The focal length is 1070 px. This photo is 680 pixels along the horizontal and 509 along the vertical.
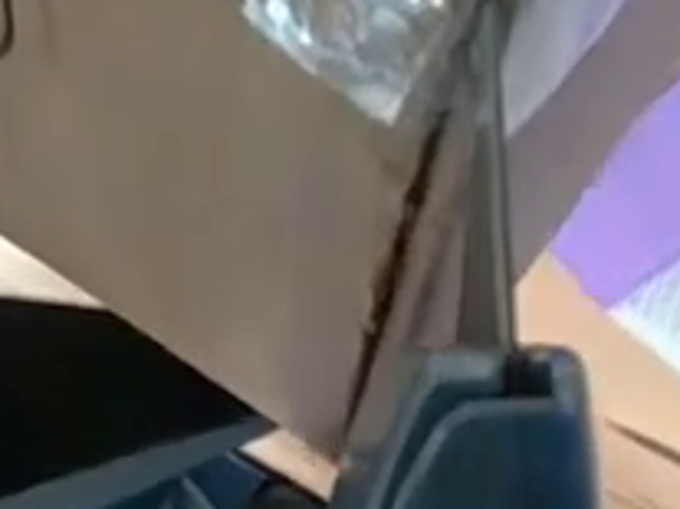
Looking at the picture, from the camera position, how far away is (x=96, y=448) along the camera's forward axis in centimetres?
13.3

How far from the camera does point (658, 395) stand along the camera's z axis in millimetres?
271

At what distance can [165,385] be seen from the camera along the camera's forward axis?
13.6cm

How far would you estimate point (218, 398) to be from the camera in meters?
0.133

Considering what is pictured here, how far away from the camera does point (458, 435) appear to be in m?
0.059

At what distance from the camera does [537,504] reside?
5.9cm
